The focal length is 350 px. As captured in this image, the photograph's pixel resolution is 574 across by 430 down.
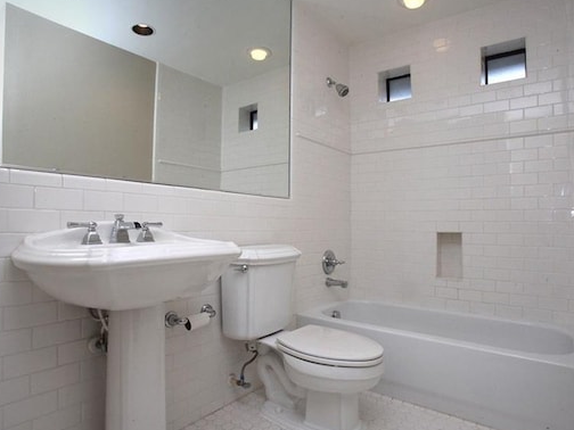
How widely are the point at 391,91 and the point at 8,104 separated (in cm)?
247

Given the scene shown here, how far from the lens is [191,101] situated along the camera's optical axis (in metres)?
2.00

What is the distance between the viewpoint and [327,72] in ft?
8.53

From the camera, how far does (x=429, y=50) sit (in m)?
2.51

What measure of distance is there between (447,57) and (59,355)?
278 centimetres

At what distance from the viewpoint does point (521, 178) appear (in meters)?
2.16

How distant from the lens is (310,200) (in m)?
2.40

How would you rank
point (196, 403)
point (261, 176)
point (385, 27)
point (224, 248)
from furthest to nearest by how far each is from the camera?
point (385, 27), point (261, 176), point (196, 403), point (224, 248)

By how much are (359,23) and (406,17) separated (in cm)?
32

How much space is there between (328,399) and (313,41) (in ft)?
7.42

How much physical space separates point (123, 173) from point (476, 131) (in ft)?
7.09

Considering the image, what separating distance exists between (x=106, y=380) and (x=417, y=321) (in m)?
1.94

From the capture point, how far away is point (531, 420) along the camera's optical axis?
4.92 feet

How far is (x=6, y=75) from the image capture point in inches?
51.2

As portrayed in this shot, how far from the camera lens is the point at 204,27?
208 centimetres

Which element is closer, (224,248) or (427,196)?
(224,248)

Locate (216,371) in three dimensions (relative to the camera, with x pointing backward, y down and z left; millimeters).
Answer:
(-1759, 788, 351)

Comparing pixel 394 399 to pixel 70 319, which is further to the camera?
pixel 394 399

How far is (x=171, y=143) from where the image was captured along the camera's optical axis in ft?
5.95

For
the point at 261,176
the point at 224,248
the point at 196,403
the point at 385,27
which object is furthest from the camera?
the point at 385,27

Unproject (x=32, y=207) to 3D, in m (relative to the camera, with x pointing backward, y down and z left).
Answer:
(-1.17, -0.02, 0.84)

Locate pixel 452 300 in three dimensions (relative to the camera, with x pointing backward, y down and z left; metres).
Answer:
(-2.35, 0.59, -1.13)

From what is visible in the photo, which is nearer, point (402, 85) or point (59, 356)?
point (59, 356)
